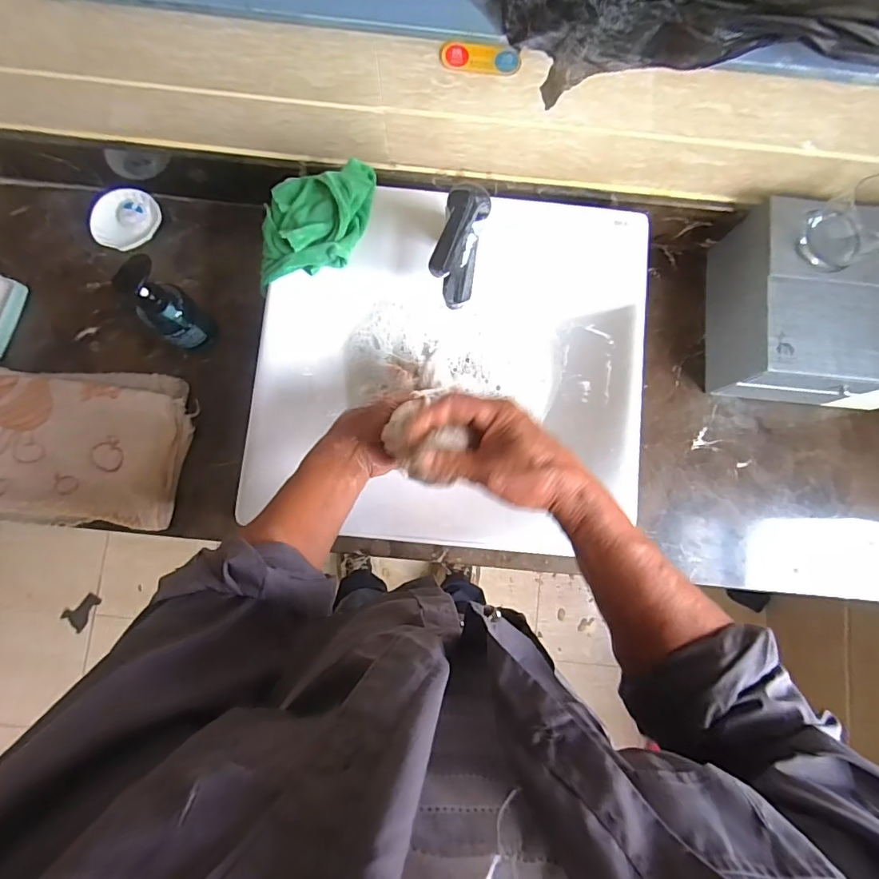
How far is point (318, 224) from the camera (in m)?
0.585
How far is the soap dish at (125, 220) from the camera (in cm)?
77.9
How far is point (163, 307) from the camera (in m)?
0.649
